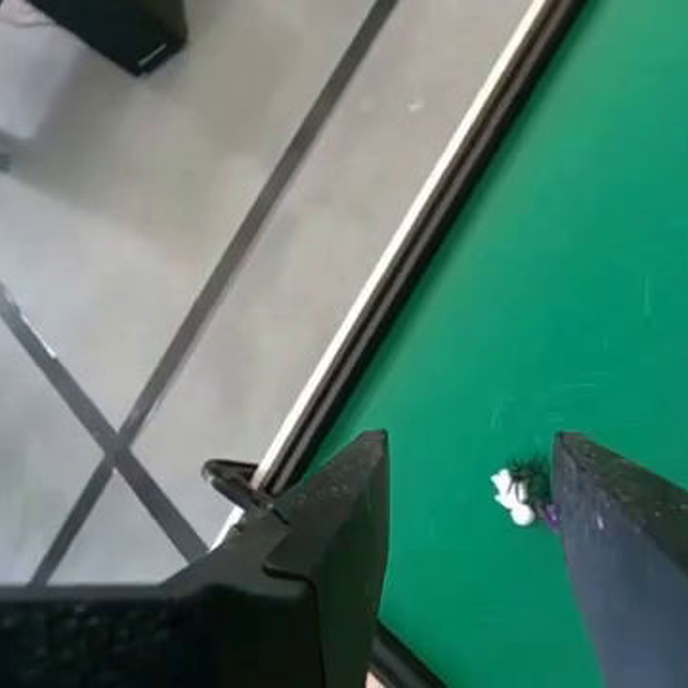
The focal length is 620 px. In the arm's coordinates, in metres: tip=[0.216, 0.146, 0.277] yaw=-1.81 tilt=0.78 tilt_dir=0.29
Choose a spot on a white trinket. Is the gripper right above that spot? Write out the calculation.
White trinket: pixel (516, 497)
Going straight down, the gripper lands at: (660, 516)
Error right in the image ≈ -0.081 m
Error up in the image ≈ 0.012 m
Image right, in the arm's axes = (cos(yaw), sin(yaw)) = (cos(-1.81), sin(-1.81)) = (-0.237, -0.972)
Image up, in the arm's axes = (-sin(yaw), cos(yaw)) = (0.972, -0.237)
Move = error right · image right + error up · image up = -0.081 · (-0.237, -0.972) + 0.012 · (0.972, -0.237) = (0.031, 0.076) m
New position = tip + move = (0.216, 0.146) + (0.031, 0.076) = (0.247, 0.222) m
Length of the move = √(0.031² + 0.076²) = 0.082 m
Lined up (within 0.02 m)? 0.082 ≥ 0.02, so no
